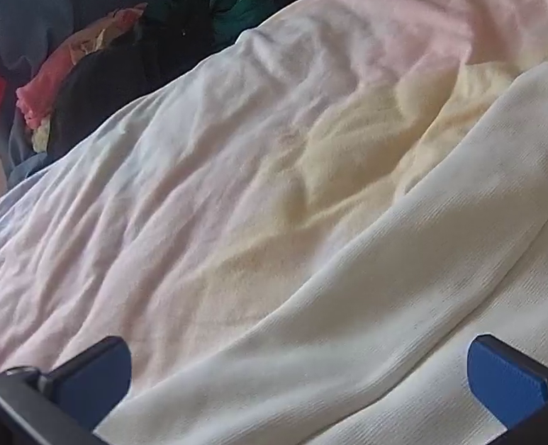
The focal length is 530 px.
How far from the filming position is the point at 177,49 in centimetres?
101.0

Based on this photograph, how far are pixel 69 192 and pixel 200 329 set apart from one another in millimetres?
256

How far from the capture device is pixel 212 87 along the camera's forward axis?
1.594 feet

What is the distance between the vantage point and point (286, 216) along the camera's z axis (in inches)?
12.23

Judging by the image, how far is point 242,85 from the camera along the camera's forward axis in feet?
1.54

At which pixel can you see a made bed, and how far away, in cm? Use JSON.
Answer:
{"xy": [434, 10], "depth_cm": 41.6}

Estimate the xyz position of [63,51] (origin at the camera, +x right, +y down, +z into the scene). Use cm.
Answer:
(-53.8, -43.1, 122.3)

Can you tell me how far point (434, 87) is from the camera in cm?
34.9

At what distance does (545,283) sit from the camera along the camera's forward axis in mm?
191

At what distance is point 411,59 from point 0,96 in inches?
41.22

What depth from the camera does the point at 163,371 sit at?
25.4 cm

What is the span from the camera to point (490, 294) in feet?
0.66

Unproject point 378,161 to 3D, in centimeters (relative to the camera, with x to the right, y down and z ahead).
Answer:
(6.3, -3.7, 31.6)

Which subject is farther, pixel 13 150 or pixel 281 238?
pixel 13 150

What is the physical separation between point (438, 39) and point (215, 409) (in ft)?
1.06

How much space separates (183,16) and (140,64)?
0.20 metres

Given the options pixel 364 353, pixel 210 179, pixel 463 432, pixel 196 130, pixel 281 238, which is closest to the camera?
pixel 463 432

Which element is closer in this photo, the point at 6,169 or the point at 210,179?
the point at 210,179
